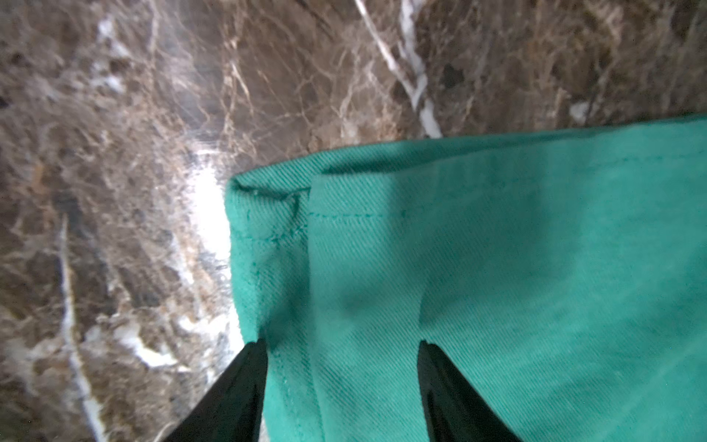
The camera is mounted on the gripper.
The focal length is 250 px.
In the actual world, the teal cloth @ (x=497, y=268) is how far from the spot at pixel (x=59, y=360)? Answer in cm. around 18.4 centimeters
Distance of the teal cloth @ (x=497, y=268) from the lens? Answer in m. around 0.105 meters
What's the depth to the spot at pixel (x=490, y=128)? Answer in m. around 0.098 meters
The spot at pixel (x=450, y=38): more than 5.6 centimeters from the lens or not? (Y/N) Y
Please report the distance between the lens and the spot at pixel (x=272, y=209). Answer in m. around 0.088 meters
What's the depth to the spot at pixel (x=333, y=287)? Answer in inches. around 3.8 inches
